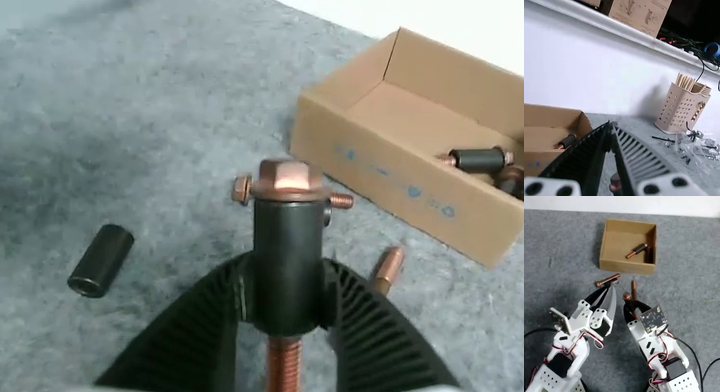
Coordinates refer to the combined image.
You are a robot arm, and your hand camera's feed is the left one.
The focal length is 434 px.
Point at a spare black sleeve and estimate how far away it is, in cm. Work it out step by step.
Pixel: (101, 258)
Edge pixels: (81, 295), (123, 228)
Apparent size = √((123 - 81)² + (295 - 228)²) = 79 px
Actual size ≈ 3.7 cm
Distance = focal length × actual size / apparent size = 434 × 3.7 / 79 = 20.3 cm
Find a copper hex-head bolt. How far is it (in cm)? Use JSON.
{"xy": [286, 178], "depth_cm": 10.4}
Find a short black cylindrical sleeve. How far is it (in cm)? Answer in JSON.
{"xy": [286, 250], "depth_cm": 10.7}
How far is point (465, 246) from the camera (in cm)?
25.8
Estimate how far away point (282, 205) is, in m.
0.104
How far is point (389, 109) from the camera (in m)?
0.361
